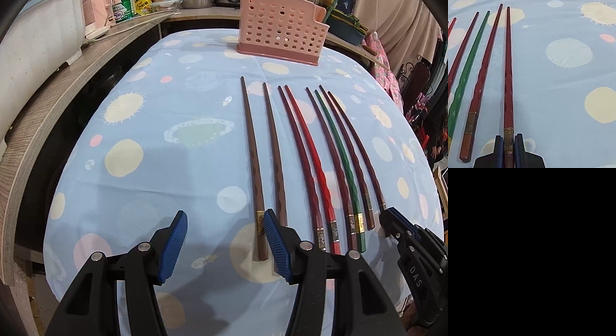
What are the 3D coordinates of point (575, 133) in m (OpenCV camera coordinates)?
(0.033, 0.035, 0.128)

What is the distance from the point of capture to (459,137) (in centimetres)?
12.9

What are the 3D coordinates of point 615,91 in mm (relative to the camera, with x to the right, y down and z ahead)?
(74, 6, 149)

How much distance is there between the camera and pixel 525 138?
0.13m

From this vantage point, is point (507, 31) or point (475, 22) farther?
point (475, 22)

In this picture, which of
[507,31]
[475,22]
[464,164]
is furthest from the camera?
[475,22]

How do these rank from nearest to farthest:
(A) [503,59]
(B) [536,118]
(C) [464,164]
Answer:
1. (C) [464,164]
2. (B) [536,118]
3. (A) [503,59]

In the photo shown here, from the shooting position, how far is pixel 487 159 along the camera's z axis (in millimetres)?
83

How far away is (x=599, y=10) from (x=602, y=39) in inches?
3.11

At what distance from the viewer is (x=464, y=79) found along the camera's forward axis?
16.5 centimetres

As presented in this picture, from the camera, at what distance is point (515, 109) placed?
0.14 meters

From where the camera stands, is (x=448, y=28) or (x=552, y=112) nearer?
(x=552, y=112)

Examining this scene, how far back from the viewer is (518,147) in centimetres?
9.9

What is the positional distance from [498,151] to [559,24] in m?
0.18

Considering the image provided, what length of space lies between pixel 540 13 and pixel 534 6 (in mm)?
24

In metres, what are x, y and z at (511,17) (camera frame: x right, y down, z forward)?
(-0.026, -0.093, 0.241)

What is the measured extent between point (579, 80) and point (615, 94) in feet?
0.12

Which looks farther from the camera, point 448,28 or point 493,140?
point 448,28

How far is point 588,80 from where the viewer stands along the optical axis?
0.521 feet

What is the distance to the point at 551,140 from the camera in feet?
0.41

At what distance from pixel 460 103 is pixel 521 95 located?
0.05 metres

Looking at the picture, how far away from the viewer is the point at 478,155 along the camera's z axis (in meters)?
0.12

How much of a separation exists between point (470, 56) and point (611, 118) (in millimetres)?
149
